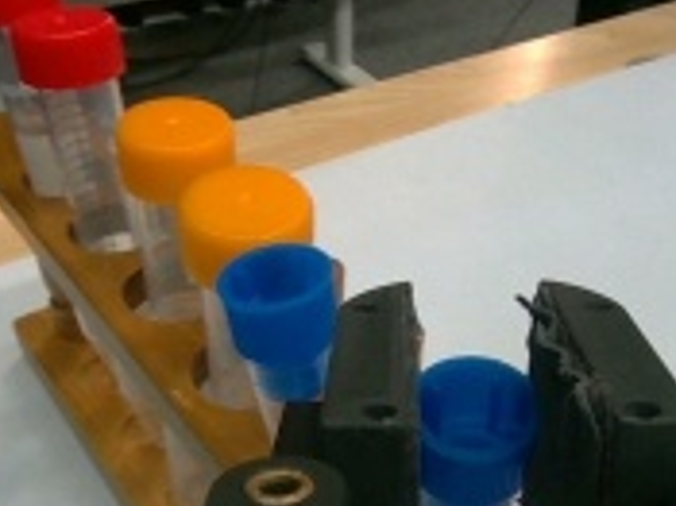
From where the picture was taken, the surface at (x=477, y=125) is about 17.1 inches away.
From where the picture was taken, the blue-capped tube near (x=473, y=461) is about 3.5 inches away.
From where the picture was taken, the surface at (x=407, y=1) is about 95.2 inches away.
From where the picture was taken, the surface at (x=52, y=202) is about 8.3 inches away.
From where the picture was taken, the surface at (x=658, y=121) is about 17.3 inches away.
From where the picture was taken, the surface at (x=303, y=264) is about 4.5 inches away.
